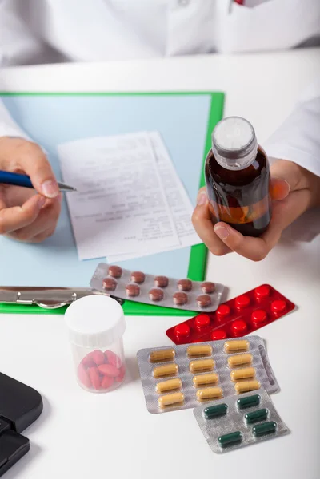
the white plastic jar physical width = 3.8 cm.
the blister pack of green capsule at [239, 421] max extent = 5.8 cm.
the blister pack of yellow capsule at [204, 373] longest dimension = 9.7 cm.
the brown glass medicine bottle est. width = 4.6 cm.
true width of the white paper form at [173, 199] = 11.3 cm.
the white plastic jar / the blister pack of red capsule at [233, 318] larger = The blister pack of red capsule.
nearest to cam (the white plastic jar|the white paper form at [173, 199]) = The white plastic jar.
